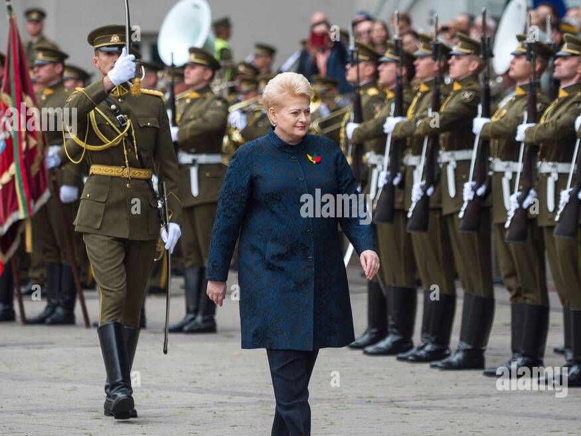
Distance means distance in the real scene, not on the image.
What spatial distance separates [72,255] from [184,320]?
3.37 feet

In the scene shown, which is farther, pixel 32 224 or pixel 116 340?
pixel 32 224

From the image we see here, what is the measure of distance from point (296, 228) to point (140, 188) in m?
1.80

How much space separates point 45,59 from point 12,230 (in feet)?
4.69

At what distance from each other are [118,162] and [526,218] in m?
2.85

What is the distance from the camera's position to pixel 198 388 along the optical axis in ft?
32.7

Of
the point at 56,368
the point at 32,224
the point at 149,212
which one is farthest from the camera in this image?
the point at 32,224

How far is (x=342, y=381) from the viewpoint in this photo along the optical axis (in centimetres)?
1040

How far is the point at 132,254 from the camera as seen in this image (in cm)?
910

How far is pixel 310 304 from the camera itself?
24.7ft

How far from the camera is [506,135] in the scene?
1063 cm

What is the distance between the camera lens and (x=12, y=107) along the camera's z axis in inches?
511

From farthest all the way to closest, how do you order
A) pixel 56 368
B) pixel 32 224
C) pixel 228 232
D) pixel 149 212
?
pixel 32 224 → pixel 56 368 → pixel 149 212 → pixel 228 232

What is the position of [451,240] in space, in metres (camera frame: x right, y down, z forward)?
(1.11, 0.16, 11.29)

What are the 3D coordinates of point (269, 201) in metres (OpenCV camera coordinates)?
(-0.10, -0.07, 7.55)

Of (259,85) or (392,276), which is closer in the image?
(392,276)

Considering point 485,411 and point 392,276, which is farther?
point 392,276

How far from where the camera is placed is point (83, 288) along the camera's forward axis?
16.3m

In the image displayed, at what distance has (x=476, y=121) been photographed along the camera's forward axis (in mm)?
10869

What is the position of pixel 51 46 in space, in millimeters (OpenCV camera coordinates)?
(-1989, -1423, 13720)

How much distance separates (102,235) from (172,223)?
42cm

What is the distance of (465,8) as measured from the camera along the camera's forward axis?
62.0 feet

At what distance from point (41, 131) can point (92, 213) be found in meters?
4.28
